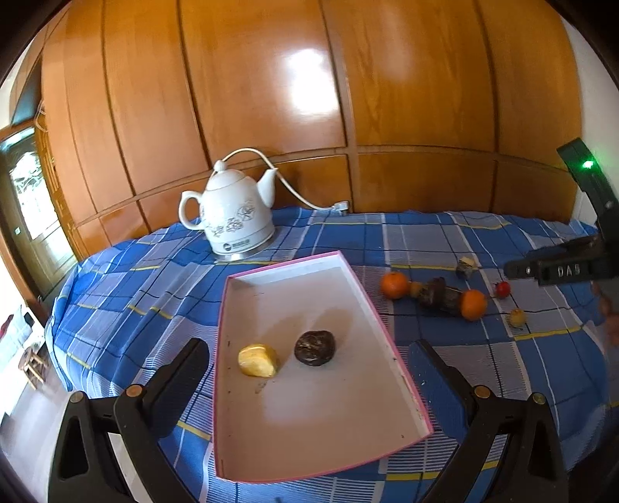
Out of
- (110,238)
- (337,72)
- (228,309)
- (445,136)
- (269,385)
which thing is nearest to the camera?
(269,385)

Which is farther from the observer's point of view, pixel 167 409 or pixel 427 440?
pixel 427 440

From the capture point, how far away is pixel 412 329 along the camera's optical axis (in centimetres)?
27.5

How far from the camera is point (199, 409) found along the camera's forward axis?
0.723 ft

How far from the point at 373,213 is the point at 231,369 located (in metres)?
0.471

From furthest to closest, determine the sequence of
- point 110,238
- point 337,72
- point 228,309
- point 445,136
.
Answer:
point 110,238
point 445,136
point 337,72
point 228,309

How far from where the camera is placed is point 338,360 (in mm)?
253

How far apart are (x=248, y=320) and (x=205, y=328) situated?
0.073 m

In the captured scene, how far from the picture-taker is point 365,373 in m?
0.232

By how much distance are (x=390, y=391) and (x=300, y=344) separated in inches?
4.31

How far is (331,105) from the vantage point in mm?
446

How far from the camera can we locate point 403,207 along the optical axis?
0.558 metres

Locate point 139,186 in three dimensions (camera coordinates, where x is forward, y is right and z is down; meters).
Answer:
(0.663, -0.610, -0.303)

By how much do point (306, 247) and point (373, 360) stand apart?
10.79 inches

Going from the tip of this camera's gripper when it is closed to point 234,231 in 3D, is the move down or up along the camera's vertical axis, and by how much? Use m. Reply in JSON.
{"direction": "up", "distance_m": 0.110}

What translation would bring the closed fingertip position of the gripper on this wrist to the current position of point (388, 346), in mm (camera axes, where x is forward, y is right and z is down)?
(102, 86, 46)

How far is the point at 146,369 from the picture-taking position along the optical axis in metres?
0.271

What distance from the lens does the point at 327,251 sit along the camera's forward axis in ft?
1.435

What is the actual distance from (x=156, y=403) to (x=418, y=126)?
0.607 meters

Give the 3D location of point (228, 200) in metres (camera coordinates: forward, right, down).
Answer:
(0.424, -0.150, -0.132)

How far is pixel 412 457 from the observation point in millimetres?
149

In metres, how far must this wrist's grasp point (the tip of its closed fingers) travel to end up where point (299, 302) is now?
0.209

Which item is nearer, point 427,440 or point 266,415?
point 427,440

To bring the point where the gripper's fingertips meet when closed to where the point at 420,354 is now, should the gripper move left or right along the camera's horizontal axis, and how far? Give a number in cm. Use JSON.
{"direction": "right", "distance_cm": 5.1}

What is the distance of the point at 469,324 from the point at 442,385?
249 millimetres

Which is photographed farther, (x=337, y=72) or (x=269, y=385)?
(x=337, y=72)

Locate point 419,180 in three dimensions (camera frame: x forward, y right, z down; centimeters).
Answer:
(50.8, 27.4, -21.9)
